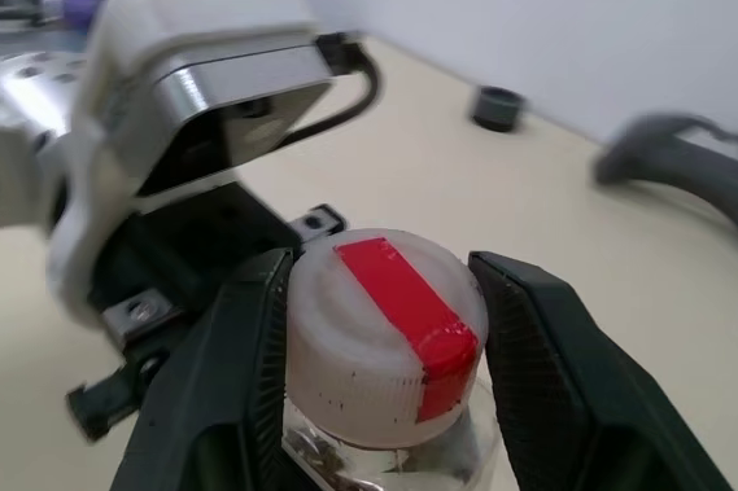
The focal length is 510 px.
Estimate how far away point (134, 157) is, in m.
0.12
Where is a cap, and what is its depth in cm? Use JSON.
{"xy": [389, 323], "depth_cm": 8.6}
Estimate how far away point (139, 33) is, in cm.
9.6
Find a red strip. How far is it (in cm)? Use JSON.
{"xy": [435, 332], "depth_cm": 8.4}
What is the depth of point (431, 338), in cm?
8.3
